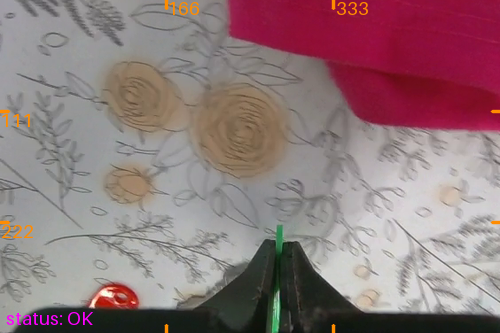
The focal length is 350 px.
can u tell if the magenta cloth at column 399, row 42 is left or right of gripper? From what I can see, right.
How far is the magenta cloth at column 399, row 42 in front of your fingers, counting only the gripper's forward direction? 17 millimeters ahead.
